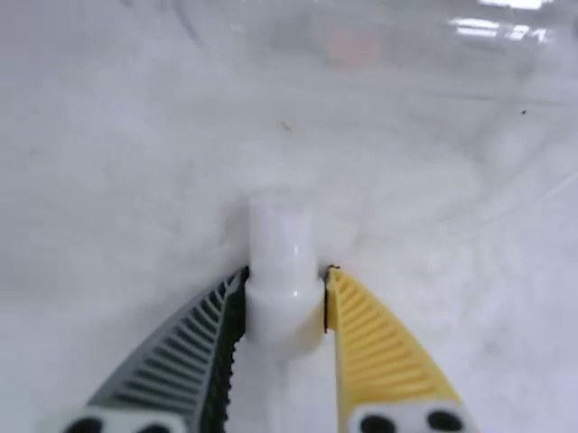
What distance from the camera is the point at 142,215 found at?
0.390 feet

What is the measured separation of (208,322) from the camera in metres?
0.10

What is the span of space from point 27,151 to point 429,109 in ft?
0.38

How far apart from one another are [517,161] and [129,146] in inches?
4.63

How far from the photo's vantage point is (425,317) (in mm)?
138

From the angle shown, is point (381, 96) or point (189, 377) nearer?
point (189, 377)

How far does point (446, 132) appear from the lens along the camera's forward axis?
125mm

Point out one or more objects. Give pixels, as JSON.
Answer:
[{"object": "clear bottle", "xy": [379, 36]}]

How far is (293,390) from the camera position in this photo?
0.14m

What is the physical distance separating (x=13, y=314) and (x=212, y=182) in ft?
0.23

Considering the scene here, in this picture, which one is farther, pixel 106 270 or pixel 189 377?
pixel 106 270

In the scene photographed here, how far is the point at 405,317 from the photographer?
0.451ft

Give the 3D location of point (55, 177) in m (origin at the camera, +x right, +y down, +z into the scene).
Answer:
(-0.065, -0.011, 0.114)

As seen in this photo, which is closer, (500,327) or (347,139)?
(347,139)

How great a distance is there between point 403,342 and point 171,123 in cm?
8.4

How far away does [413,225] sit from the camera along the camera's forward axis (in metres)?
0.13

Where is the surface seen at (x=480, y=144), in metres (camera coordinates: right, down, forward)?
(0.059, -0.023, 0.127)

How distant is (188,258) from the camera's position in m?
0.12
